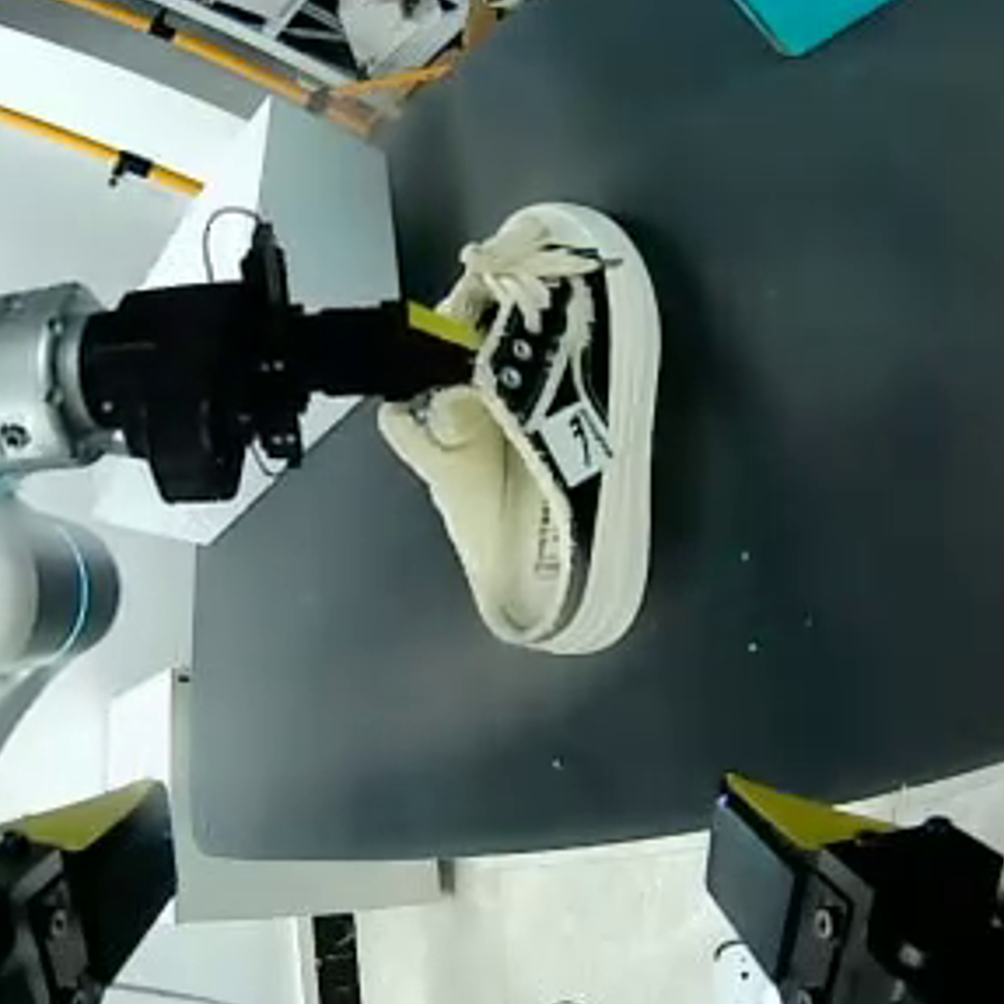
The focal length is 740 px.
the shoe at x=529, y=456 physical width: 0.14m
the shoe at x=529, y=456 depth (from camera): 0.33m
